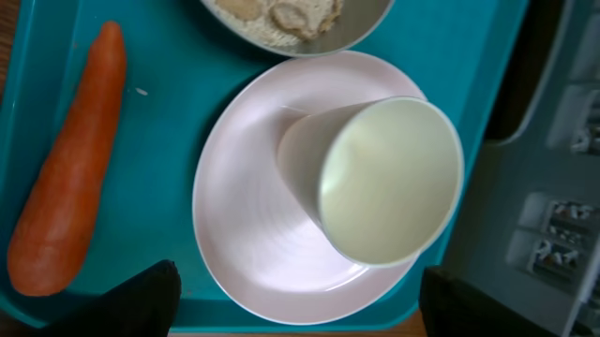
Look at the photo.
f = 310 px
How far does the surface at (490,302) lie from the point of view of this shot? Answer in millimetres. roughly 68 millimetres
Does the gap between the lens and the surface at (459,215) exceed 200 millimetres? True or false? true
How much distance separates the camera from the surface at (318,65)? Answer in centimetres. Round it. roughly 18 centimetres
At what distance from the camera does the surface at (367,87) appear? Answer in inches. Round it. roughly 8 inches
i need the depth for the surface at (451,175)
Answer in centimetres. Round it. roughly 15 centimetres
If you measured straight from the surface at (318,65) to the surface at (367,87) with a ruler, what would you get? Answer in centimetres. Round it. roughly 4 centimetres
